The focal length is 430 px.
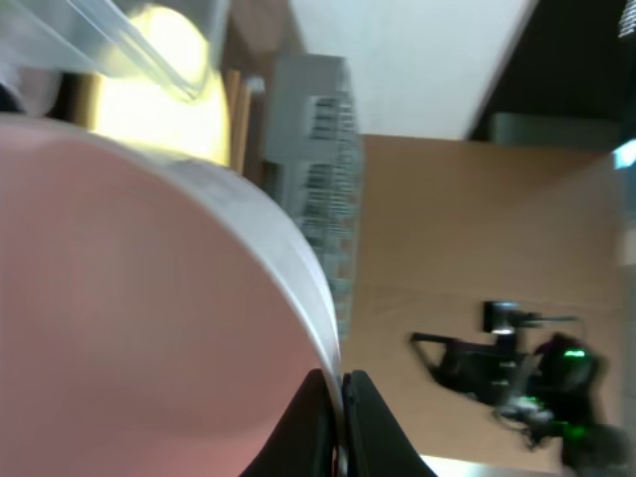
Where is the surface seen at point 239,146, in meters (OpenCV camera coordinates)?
(-0.088, -0.103, 0.488)

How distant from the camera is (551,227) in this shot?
3.569ft

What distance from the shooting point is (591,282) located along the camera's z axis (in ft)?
3.494

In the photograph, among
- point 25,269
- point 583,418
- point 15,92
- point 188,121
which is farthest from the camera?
point 583,418

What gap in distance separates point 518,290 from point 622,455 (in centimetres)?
64.3

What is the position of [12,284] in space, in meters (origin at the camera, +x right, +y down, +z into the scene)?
(-0.087, 0.013, 0.125)

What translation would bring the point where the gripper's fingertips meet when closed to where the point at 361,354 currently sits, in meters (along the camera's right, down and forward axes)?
(0.110, 0.266, 1.014)

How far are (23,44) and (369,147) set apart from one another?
3.358 feet

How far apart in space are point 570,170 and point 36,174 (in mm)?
1239

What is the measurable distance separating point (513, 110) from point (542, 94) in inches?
4.08

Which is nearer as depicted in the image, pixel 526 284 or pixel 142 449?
pixel 142 449

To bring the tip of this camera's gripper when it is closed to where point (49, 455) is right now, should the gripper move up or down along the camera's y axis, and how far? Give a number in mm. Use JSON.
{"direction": "down", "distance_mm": 31}

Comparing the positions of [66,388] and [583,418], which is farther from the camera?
[583,418]

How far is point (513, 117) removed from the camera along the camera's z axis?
1172 mm

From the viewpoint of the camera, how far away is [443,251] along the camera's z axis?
110.8 centimetres

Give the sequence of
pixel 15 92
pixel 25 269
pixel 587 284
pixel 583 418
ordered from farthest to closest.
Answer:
pixel 587 284
pixel 583 418
pixel 15 92
pixel 25 269

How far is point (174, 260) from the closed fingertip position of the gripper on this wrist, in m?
0.060

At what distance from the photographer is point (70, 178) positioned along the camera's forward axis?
0.359 feet

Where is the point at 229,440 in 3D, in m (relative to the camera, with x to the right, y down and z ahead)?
(-0.028, 0.065, 0.138)

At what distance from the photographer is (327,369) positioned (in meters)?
0.082

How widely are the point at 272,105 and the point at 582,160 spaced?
0.897 meters

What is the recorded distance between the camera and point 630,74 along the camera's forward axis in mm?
945

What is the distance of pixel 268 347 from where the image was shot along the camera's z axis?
127 millimetres

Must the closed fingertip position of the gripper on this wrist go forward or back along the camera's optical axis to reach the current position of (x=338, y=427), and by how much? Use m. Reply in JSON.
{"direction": "back", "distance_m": 0.023}

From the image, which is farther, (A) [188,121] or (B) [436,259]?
(B) [436,259]

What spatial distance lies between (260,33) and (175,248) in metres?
0.493

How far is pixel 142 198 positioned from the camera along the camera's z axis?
0.375 ft
